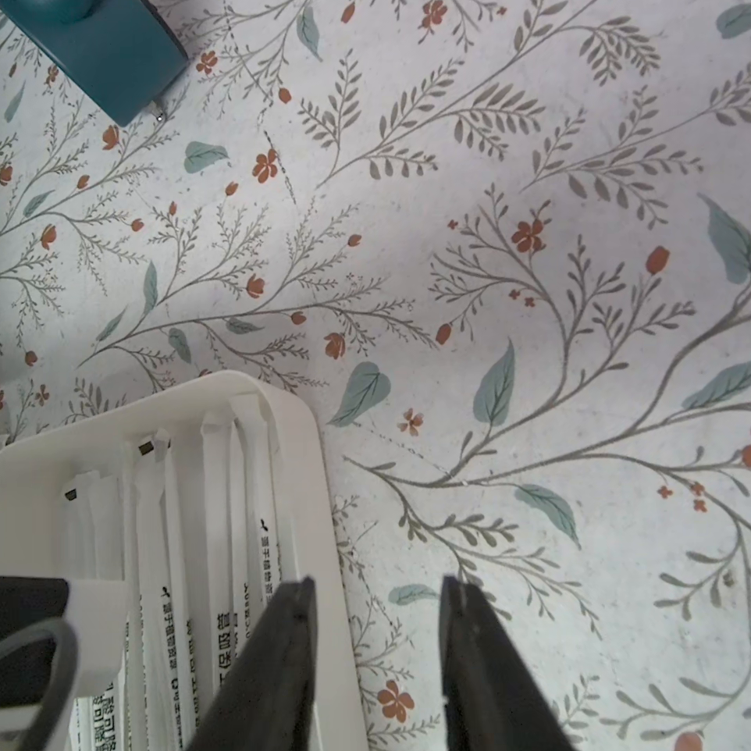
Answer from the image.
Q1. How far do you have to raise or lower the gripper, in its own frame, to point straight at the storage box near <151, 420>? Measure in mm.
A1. down by 72

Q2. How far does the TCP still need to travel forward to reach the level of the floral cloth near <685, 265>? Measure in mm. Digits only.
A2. 117

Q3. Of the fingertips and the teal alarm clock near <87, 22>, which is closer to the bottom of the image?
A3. the fingertips

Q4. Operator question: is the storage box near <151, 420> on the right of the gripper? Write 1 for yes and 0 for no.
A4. 0

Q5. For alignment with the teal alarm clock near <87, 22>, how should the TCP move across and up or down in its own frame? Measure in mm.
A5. left by 144; up by 94

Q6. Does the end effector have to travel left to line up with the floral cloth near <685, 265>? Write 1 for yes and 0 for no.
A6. 0

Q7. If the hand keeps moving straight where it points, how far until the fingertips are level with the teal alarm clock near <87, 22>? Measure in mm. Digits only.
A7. 227

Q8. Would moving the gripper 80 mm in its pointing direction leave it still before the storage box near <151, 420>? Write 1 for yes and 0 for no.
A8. 1

